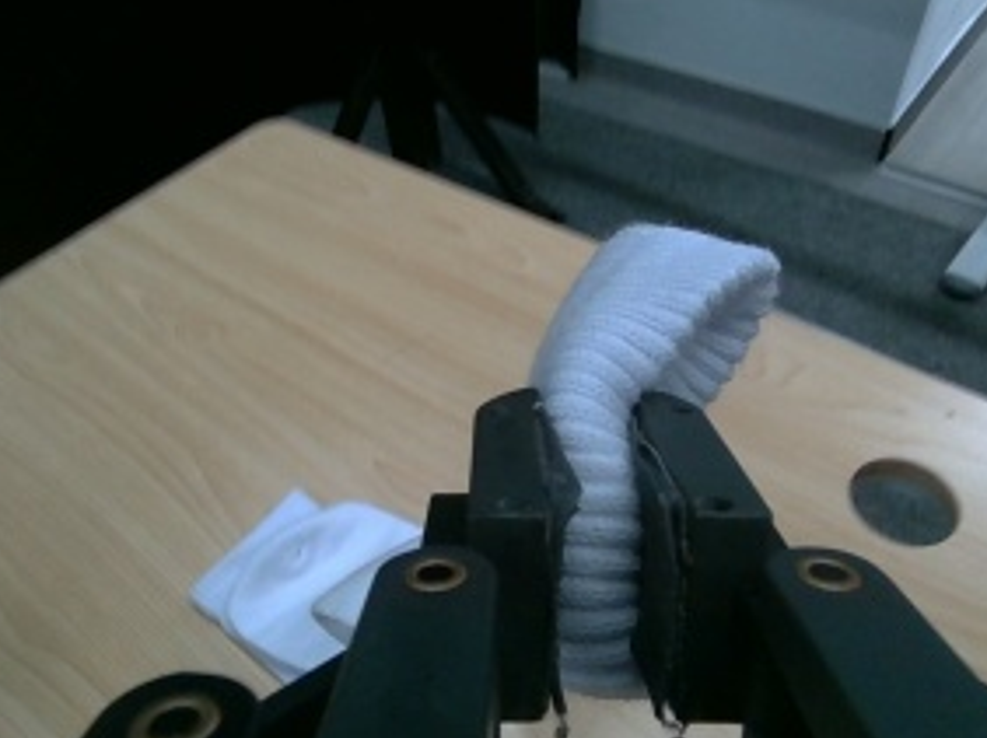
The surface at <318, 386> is 0 mm above the table.
